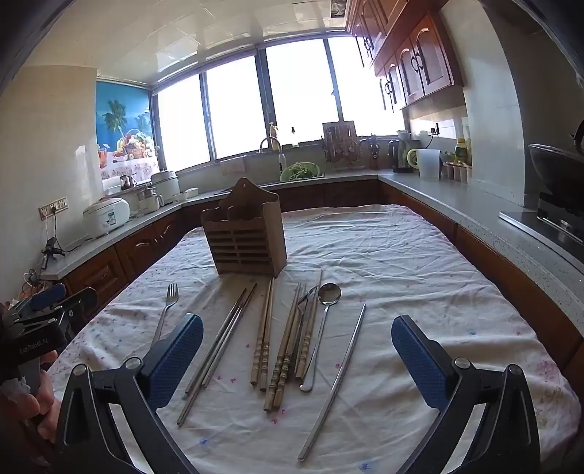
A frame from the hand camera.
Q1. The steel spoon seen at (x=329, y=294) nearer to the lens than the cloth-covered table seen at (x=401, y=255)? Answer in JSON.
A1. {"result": true}

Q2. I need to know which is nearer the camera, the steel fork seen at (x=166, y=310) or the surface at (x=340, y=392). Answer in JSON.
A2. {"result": "surface at (x=340, y=392)"}

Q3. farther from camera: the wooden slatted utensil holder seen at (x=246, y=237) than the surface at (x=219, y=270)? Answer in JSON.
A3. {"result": false}

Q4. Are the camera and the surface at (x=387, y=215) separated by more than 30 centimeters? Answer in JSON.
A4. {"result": true}

